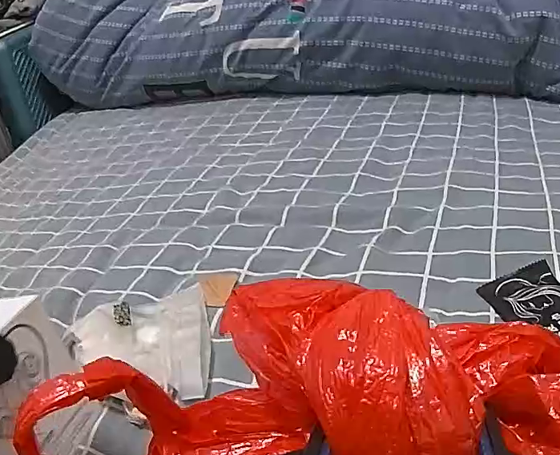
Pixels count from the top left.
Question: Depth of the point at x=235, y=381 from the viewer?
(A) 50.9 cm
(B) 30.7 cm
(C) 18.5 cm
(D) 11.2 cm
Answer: (B) 30.7 cm

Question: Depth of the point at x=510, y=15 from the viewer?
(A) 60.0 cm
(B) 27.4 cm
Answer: (A) 60.0 cm

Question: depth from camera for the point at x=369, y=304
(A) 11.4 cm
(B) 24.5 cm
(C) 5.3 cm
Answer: (A) 11.4 cm

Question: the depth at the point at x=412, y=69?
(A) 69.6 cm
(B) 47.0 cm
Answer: (A) 69.6 cm

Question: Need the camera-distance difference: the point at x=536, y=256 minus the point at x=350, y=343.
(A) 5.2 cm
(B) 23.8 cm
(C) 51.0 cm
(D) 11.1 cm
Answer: (B) 23.8 cm

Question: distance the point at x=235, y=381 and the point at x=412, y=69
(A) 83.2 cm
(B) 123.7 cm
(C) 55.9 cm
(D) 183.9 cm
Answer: (C) 55.9 cm

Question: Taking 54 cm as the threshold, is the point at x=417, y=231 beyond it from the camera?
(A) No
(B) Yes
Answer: (A) No

